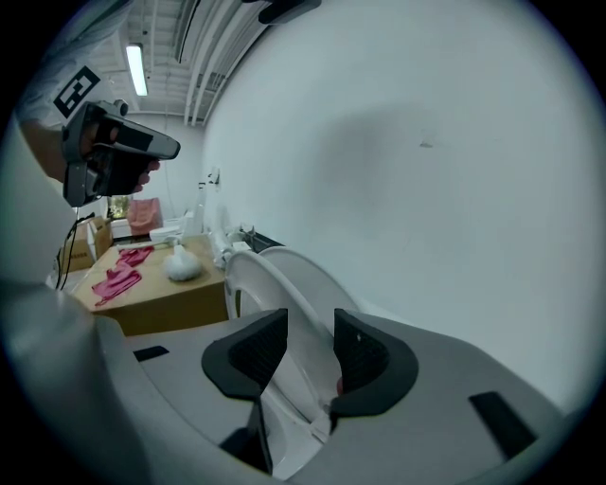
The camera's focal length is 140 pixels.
Depth estimate for the spot at <351, 282>, please. Report lengths in mm. Roughly is fine.
Answer: 360 millimetres
Estimate how far from the lens the spot at <277, 221> is. Report lengths in mm. Roughly is fine.
Answer: 580 millimetres
How far are the spot at <257, 215> and the spot at <202, 166> from each other in mm? Roughly is fine.
Answer: 2657 millimetres
